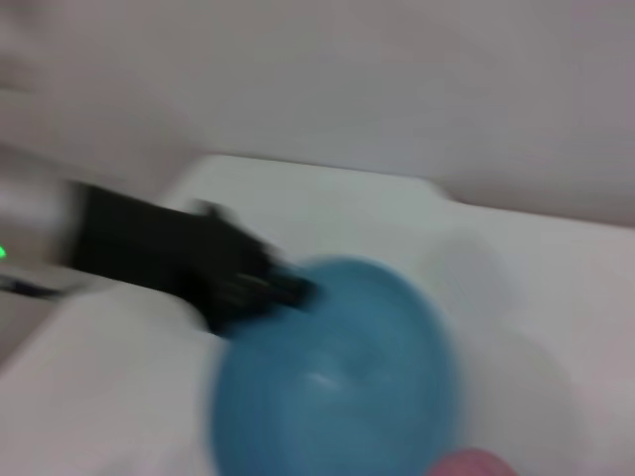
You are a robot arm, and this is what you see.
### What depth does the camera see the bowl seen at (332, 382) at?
41.1 cm

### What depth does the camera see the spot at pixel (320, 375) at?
41.2 cm

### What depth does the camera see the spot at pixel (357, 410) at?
39.9 cm

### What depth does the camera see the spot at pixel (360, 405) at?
40.0 cm

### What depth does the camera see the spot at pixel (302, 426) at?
40.0 cm

